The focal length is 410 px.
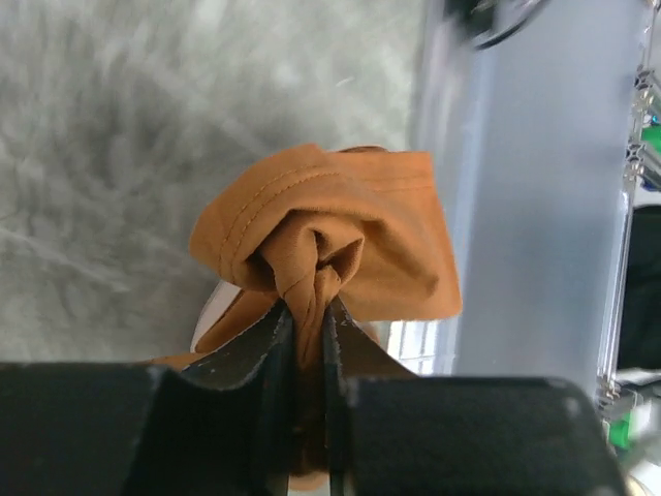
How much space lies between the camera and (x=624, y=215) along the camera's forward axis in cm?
67.5

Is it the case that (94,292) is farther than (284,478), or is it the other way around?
(94,292)

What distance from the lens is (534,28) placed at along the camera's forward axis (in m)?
0.44

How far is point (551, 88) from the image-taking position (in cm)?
47.9

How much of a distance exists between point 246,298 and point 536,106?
1.475 feet

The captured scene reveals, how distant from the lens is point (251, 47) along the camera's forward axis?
23.8 cm

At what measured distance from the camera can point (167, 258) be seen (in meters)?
0.22

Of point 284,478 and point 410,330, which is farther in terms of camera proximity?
point 410,330

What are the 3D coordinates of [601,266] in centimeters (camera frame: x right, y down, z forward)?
(42.9, 2.4, 62.9)

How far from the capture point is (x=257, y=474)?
70 mm

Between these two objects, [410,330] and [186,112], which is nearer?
[186,112]

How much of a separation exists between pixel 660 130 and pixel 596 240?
0.30 meters

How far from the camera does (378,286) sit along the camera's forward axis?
0.15 m

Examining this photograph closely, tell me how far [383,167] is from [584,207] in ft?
1.75

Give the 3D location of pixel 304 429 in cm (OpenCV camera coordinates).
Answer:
(-0.7, 5.0, 11.3)

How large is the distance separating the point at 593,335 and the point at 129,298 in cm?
67.9

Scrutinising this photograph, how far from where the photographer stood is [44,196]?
0.18 m

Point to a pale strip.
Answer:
(212, 310)
